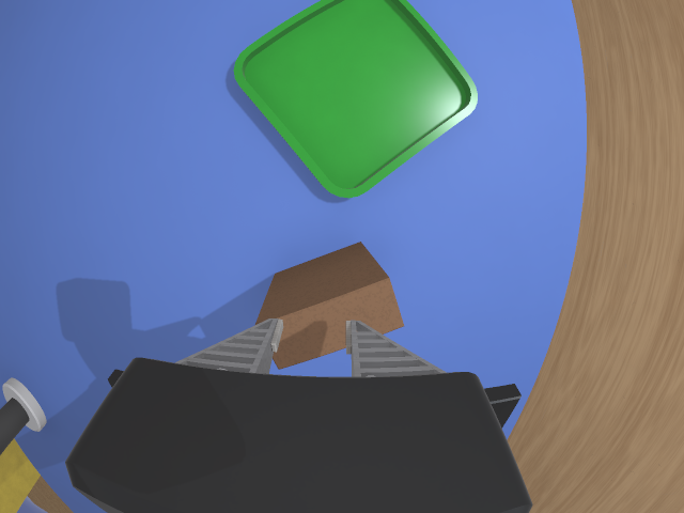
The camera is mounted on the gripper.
Using depth, how far is the tray at (356, 88) from the box at (328, 304)?
A: 0.097 meters
B: 0.065 meters
C: 0.043 meters
D: 0.145 meters
D

i need the depth for the spot at (313, 90)
A: 0.120 meters
B: 0.175 meters
B

Compute the norm of the vector from the spot at (313, 90) to the spot at (277, 73).
A: 0.056 meters
B: 0.028 meters
C: 0.108 meters
B

Checking: how far is the tray at (356, 88) from my camera right now?
A: 0.080 meters
B: 0.177 meters
C: 0.119 meters
D: 0.264 meters
B

depth of the box at (328, 304)
A: 0.307 meters
B: 0.199 meters
C: 0.129 meters
C

Depth of the spot at (644, 175) minus depth of the spot at (511, 35)?
A: 0.075 meters
B: 0.047 meters
C: 0.120 meters
D: 0.030 meters
C

